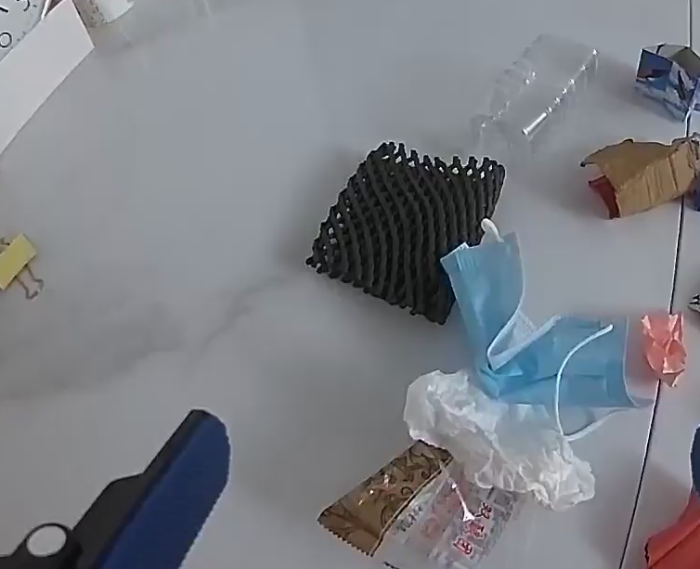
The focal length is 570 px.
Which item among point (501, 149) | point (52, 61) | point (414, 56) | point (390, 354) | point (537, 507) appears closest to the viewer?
point (537, 507)

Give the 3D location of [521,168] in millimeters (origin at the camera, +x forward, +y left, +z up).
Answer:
(435, -135, 93)

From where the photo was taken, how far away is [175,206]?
474 millimetres

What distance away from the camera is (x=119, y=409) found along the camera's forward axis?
1.275ft

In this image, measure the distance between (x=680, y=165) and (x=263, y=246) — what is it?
1.057ft

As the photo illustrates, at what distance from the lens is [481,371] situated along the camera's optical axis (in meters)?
0.326

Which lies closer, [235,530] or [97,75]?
[235,530]

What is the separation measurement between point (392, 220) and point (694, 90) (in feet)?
0.941

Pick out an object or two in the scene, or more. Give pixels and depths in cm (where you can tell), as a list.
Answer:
- blue carton (684,82): 40.8 cm
- black foam net (406,230)
- blue face mask (526,342): 31.0 cm
- crushed brown box (642,179): 36.8 cm
- brown snack wrapper (382,495): 29.1 cm
- clear wrapper (461,527)

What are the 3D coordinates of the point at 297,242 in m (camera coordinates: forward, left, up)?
(0.434, 0.040, 0.031)

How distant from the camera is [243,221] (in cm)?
45.3

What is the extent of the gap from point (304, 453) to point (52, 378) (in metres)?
0.221

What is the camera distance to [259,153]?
19.24 inches

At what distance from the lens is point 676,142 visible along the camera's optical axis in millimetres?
370

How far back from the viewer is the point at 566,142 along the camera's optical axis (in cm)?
44.3

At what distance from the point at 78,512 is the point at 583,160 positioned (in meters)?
0.475

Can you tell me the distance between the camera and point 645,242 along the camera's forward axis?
1.261ft

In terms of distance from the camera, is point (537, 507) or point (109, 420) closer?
point (537, 507)
